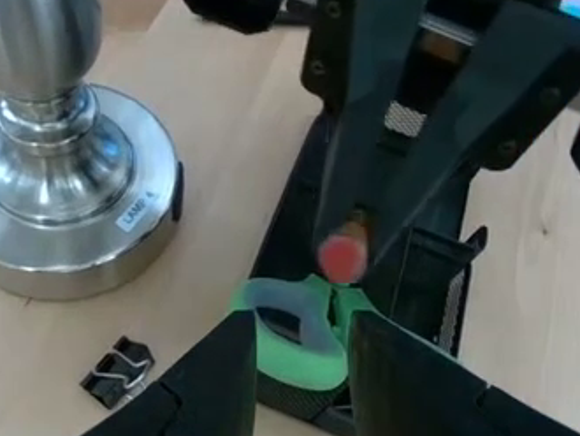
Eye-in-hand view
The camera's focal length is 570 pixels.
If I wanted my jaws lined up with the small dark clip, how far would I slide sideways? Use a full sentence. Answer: With respect to the gripper tips, the lateral displacement of the small dark clip is 69 millimetres to the left.
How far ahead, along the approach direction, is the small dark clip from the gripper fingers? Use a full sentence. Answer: Ignoring sideways offset, the small dark clip is ahead of the fingertips along the approach axis by 139 millimetres.
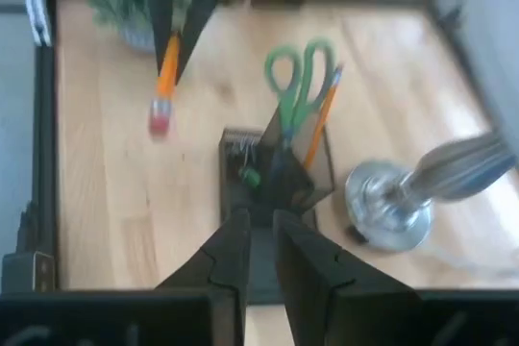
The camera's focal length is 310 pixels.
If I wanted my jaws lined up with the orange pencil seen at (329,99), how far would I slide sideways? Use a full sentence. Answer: With respect to the gripper tips, the lateral displacement of the orange pencil seen at (329,99) is 86 millimetres to the right.
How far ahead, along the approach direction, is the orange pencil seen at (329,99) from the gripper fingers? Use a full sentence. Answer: Ignoring sideways offset, the orange pencil seen at (329,99) is ahead of the fingertips along the approach axis by 246 millimetres.
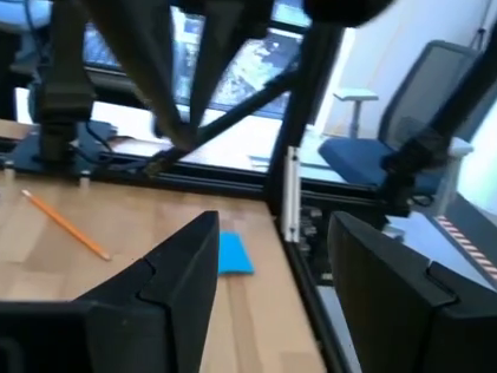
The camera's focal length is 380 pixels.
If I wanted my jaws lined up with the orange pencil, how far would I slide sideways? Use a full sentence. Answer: With respect to the gripper tips, the lateral displacement of the orange pencil is 220 millimetres to the left.
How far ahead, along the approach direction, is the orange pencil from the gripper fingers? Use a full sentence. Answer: Ignoring sideways offset, the orange pencil is ahead of the fingertips along the approach axis by 332 millimetres.
